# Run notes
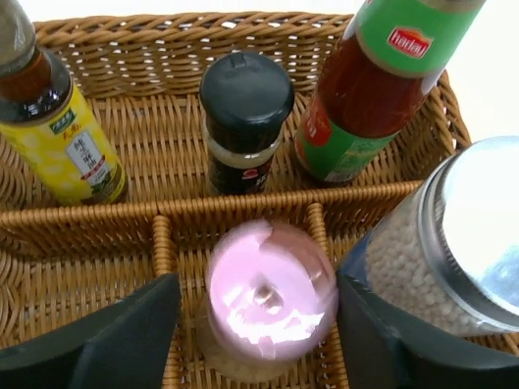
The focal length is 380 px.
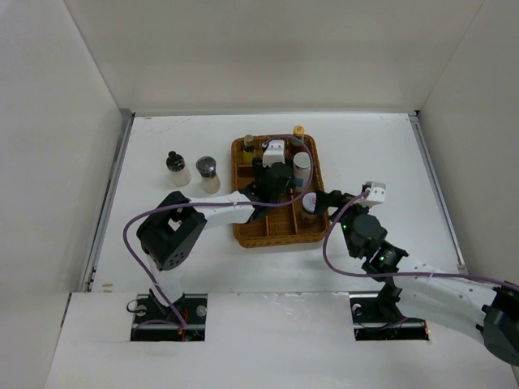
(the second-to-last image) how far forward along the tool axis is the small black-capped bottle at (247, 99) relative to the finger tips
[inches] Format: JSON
{"answer_in": 2.6}
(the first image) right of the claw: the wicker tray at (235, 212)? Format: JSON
{"answer": false}
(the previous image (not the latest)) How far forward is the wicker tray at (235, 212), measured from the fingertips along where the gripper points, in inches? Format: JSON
{"answer_in": 2.5}
